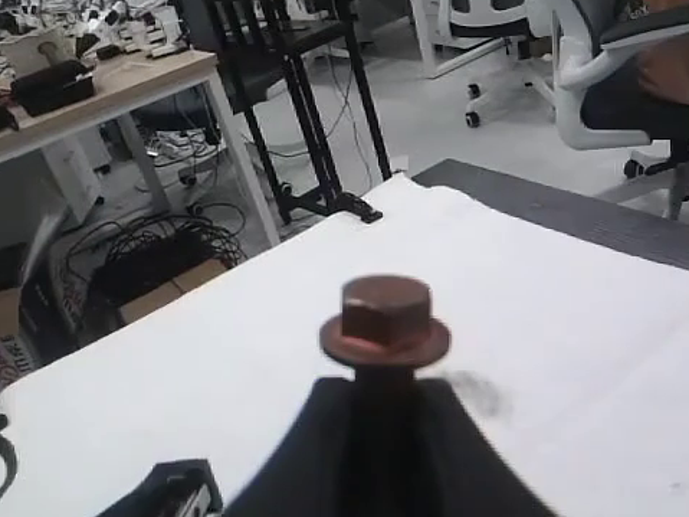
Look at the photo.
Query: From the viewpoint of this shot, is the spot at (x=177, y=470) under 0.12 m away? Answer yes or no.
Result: no
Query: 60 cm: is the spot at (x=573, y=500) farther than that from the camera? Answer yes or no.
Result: no
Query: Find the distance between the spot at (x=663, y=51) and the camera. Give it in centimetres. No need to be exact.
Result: 145
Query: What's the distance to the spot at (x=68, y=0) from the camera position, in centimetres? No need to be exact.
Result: 262
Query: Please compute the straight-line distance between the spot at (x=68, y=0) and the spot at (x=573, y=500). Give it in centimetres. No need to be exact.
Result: 271
